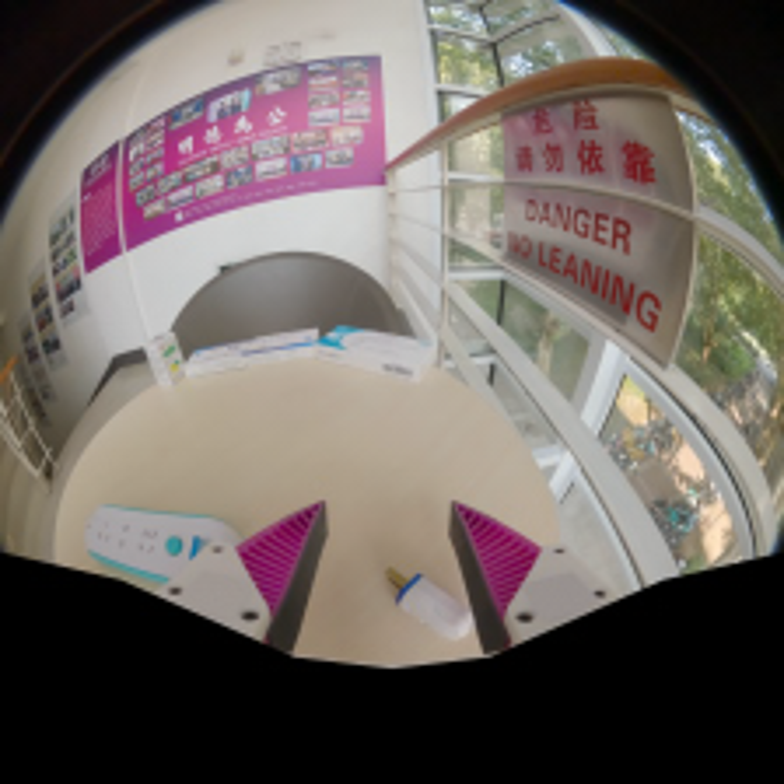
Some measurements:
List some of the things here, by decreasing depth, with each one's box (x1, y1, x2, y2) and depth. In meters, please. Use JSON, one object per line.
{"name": "gray chair", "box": [172, 252, 413, 357], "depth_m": 0.956}
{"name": "long white box", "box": [186, 329, 318, 378], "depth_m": 0.406}
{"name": "small white box", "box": [318, 326, 434, 382], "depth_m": 0.393}
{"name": "small white box", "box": [144, 332, 186, 385], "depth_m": 0.363}
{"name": "white glue bottle", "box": [385, 567, 472, 640], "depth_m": 0.155}

